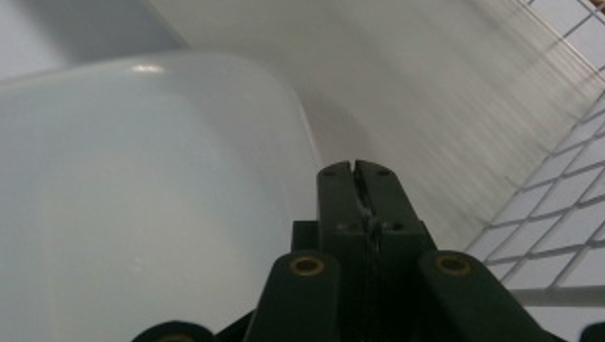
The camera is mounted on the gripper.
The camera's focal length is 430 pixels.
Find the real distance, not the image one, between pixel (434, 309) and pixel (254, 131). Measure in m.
around 0.144 metres
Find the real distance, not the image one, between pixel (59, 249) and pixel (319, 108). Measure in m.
around 0.123 metres
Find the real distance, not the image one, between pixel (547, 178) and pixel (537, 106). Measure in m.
around 0.036 metres
